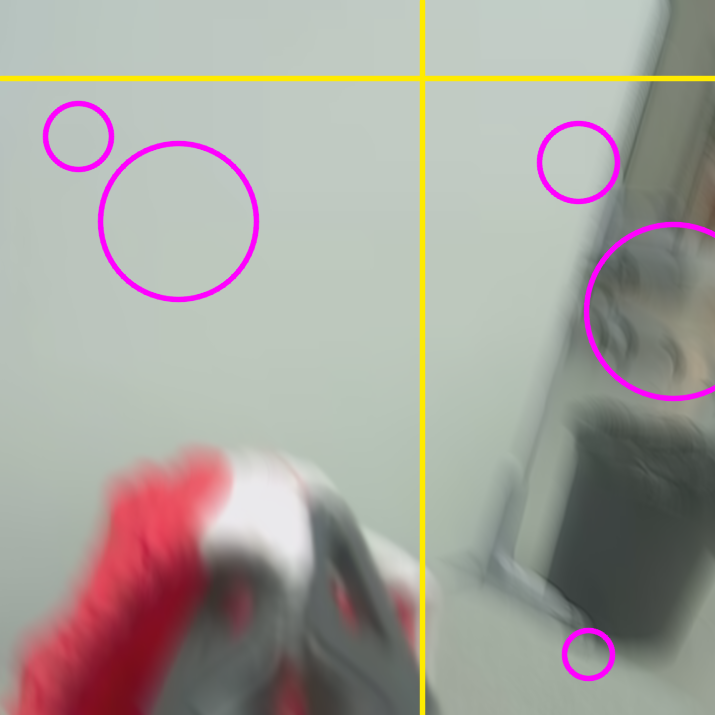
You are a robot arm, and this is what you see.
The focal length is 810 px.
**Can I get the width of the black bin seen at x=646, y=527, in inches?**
9.5 in.

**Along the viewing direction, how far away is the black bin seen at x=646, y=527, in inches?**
46.5 in.

